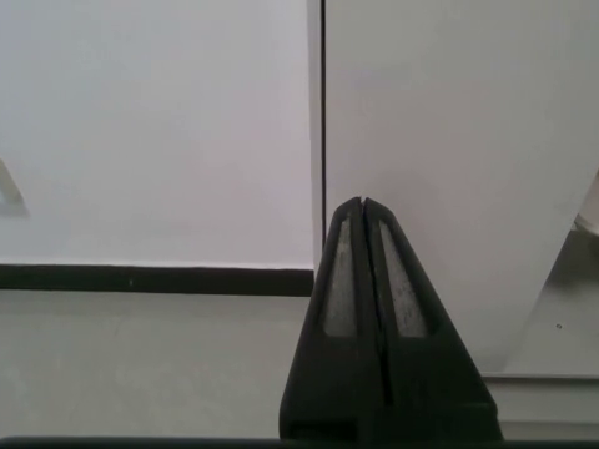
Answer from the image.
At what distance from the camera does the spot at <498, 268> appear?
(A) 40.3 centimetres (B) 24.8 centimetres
(A)
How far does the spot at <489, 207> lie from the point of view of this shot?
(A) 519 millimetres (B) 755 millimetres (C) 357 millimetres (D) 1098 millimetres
(C)
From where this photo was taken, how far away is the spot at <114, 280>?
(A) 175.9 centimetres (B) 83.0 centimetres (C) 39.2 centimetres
(B)
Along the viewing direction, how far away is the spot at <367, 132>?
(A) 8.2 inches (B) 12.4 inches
(B)
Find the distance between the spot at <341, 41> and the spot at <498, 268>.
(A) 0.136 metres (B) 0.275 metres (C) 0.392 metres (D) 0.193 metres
(B)
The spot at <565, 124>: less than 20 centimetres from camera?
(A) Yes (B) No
(B)
